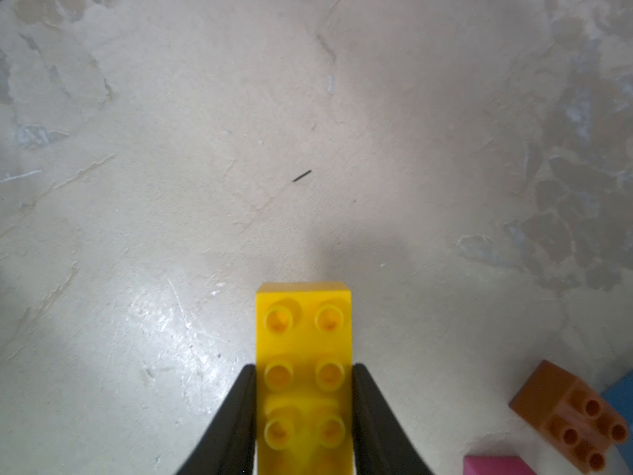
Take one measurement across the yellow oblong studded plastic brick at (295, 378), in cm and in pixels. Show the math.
Physical size: about 2.9 cm
Endpoints: (257, 379), (350, 378)
Apparent size = sqrt((350 - 257)^2 + (379 - 378)^2) = 93 px
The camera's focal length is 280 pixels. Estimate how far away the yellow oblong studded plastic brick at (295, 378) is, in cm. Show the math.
Depth = focal length * physical size / apparent size = 280 * 2.9 / 93 = 8.7 cm
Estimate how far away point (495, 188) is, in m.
0.15
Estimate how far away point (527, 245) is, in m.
0.15
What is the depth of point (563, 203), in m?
0.15
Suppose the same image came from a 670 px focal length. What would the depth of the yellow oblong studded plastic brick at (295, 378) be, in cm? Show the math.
Depth = focal length * physical size / apparent size = 670 * 2.9 / 93 = 20.9 cm
